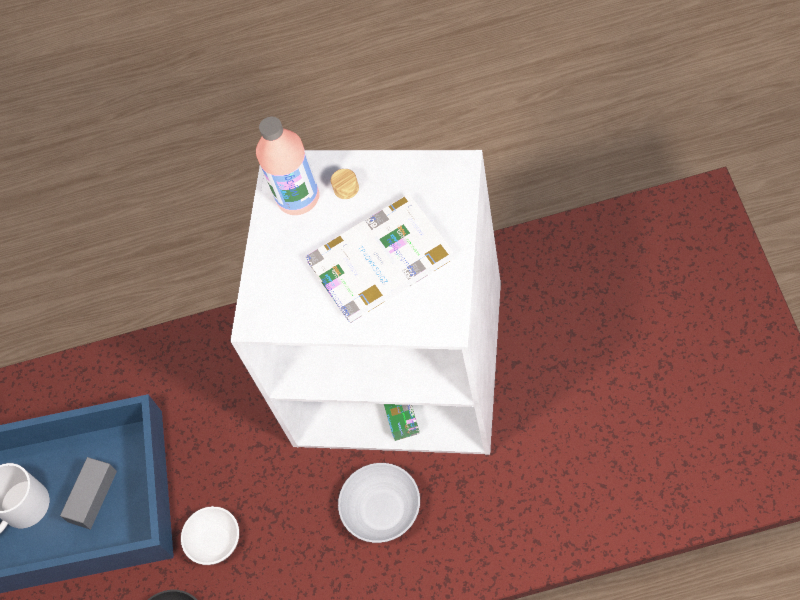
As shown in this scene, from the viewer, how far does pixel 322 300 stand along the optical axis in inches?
68.91

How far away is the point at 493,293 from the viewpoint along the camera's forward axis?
80.89 inches

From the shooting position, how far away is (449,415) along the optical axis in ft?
6.83

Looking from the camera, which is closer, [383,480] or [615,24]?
[383,480]

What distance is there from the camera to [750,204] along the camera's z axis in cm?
321.9

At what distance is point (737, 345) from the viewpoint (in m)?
2.08

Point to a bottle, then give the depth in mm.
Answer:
[286, 168], 1715 mm

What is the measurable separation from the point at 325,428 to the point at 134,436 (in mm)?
330

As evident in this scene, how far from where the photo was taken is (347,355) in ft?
6.33

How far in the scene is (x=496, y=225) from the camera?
10.800 feet

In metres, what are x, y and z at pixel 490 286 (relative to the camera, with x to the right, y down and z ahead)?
(0.143, -0.021, 2.000)

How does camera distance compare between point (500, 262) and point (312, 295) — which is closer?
point (312, 295)

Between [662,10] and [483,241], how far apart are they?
1.91 m

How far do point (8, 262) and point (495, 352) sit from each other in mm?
1819

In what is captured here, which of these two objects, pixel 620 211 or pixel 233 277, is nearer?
pixel 620 211

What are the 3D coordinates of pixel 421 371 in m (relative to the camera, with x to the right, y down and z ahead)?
(0.032, 0.107, 1.902)

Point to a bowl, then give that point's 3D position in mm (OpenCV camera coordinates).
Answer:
[379,502], at (-33, 324, 2033)

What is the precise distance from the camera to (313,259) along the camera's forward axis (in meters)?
1.76

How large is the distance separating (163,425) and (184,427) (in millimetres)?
38
